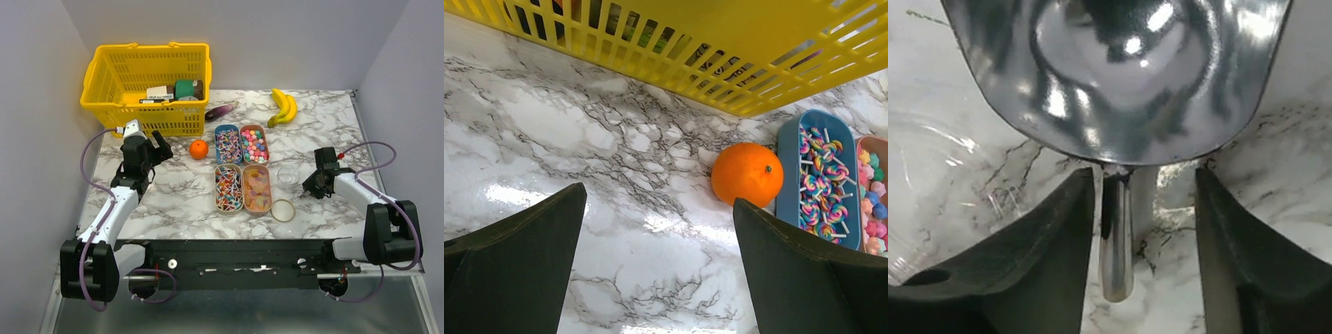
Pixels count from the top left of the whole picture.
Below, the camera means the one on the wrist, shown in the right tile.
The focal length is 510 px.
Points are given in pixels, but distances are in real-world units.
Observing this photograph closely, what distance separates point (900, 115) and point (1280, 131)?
12.1 centimetres

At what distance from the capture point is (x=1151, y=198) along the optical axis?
161mm

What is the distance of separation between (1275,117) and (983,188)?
0.101 metres

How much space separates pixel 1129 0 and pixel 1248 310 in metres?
0.058

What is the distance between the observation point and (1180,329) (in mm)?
190

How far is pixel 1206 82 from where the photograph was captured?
99 millimetres

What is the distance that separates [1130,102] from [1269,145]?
0.175 feet

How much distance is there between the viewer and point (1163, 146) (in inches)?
4.30

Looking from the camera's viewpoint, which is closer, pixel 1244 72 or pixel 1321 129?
pixel 1244 72

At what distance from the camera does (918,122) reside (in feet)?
0.564

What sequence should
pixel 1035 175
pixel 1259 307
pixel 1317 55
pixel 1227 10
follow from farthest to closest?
pixel 1035 175, pixel 1317 55, pixel 1227 10, pixel 1259 307

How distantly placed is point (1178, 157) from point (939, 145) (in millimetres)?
96

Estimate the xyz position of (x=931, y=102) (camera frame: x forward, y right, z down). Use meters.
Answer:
(0.166, -0.056, -0.021)

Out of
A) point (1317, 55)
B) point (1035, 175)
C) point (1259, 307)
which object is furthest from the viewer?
point (1035, 175)

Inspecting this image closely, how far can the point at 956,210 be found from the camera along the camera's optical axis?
0.622 ft

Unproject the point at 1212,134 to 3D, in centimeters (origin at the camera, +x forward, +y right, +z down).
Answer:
(10.6, 2.2, -0.7)

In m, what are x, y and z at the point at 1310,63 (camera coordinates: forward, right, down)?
(0.122, 0.051, -0.026)

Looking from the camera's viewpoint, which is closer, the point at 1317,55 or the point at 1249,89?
the point at 1249,89

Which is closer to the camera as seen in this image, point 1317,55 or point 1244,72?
point 1244,72

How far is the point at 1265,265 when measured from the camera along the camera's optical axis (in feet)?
0.265

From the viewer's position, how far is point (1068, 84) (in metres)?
0.104

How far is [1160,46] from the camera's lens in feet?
0.316

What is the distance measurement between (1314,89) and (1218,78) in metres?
0.041
